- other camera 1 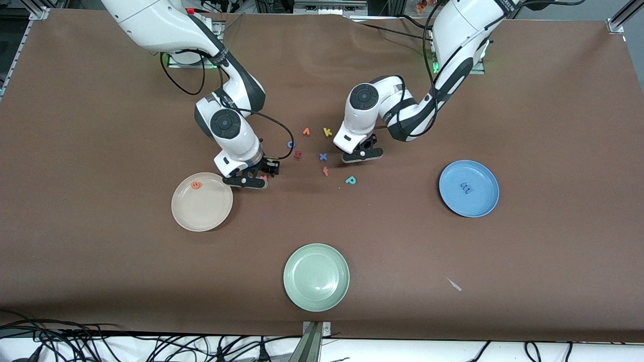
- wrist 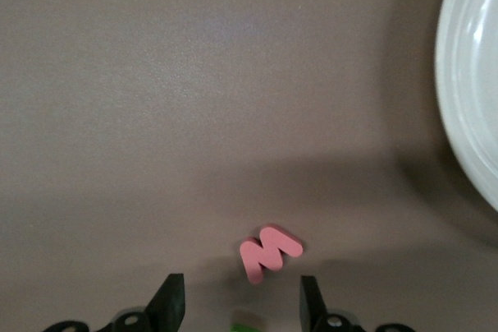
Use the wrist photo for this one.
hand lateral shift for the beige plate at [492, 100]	right 125 mm
